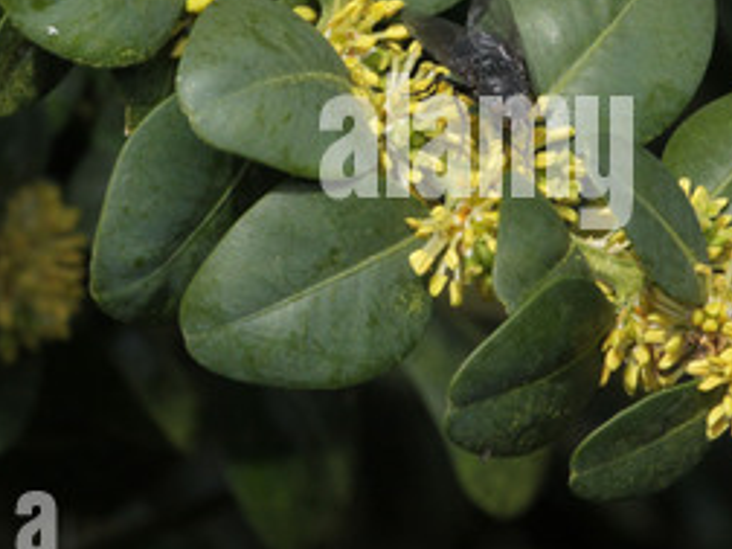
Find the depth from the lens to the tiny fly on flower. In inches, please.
about 6.7 in
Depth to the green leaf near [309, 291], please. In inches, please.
about 6.6 in
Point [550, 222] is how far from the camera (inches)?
about 6.4 in
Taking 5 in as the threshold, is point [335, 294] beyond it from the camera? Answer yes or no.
yes
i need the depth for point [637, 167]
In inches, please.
about 6.4 in
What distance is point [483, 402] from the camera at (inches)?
about 6.4 in
